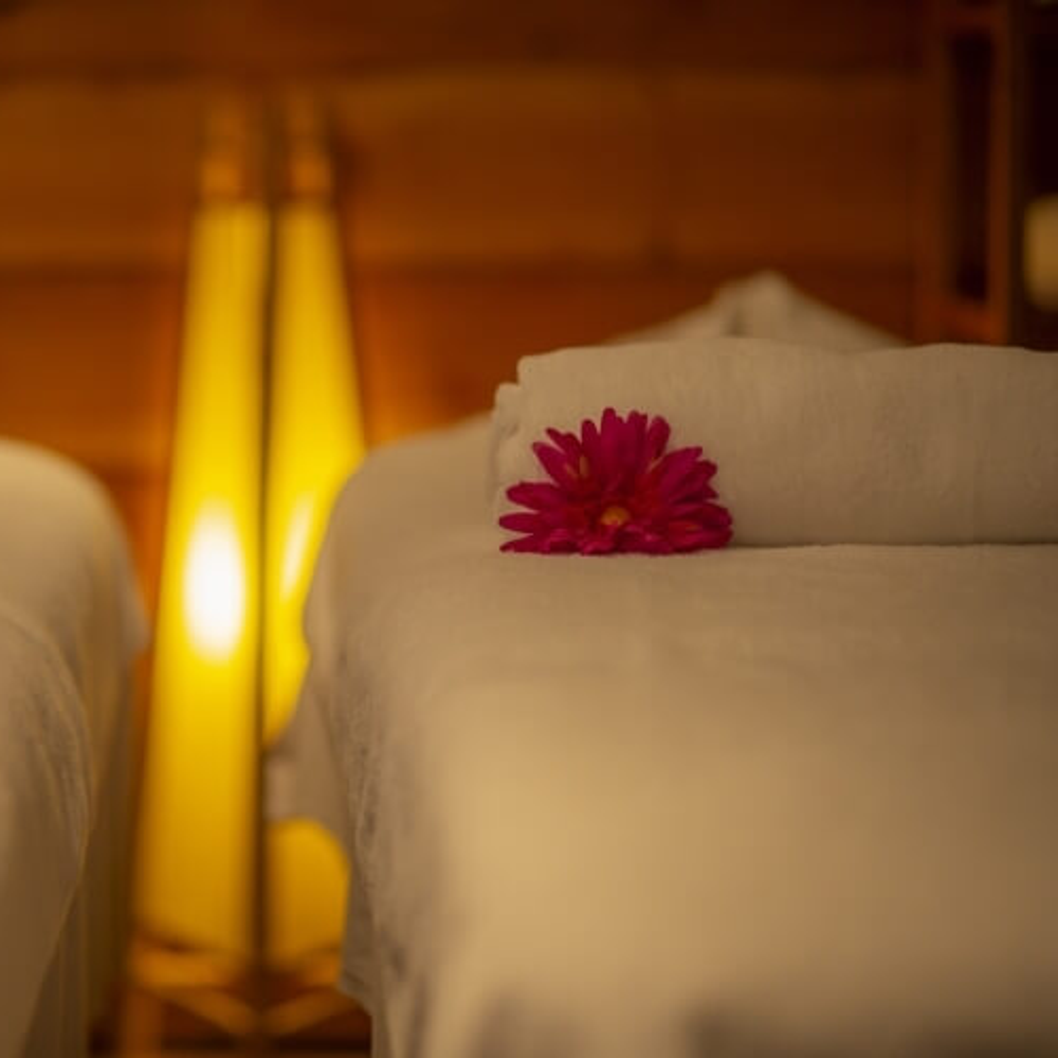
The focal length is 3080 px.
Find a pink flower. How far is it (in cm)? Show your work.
Pixel: (618, 494)
Opposite edges: (506, 494), (716, 491)
Size in pixels = sqrt((716 - 506)^2 + (494 - 491)^2) = 210 px
Actual size: about 10.5 cm
Depth = focal length * actual size / size in pixels = 3080 * 10.5 / 210 = 154.0 cm
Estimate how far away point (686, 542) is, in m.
1.538
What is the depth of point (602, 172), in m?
1.936
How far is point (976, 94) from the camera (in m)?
1.922
